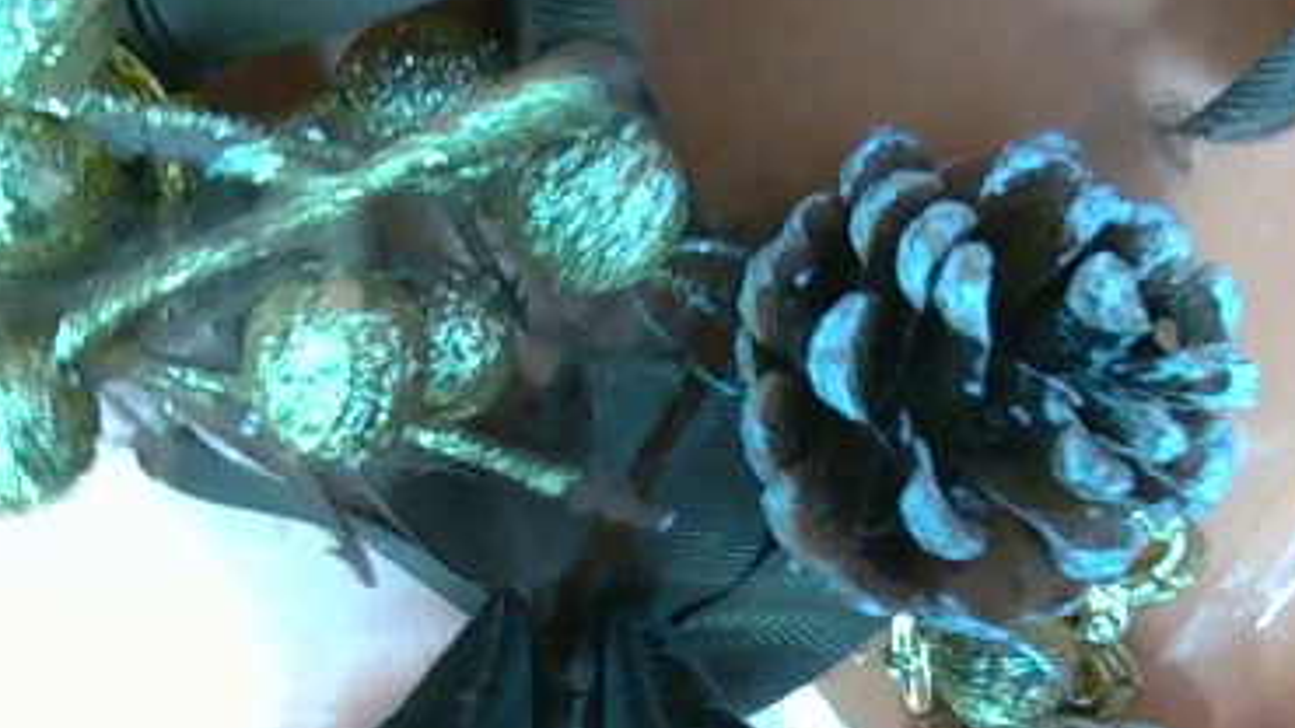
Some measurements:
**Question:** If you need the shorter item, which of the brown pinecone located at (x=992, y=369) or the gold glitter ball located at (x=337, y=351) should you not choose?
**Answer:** the brown pinecone

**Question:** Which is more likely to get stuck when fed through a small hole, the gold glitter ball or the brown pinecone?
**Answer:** the brown pinecone

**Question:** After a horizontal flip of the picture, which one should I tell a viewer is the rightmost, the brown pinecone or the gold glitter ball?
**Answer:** the gold glitter ball

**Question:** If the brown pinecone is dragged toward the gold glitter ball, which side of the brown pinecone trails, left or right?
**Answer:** right

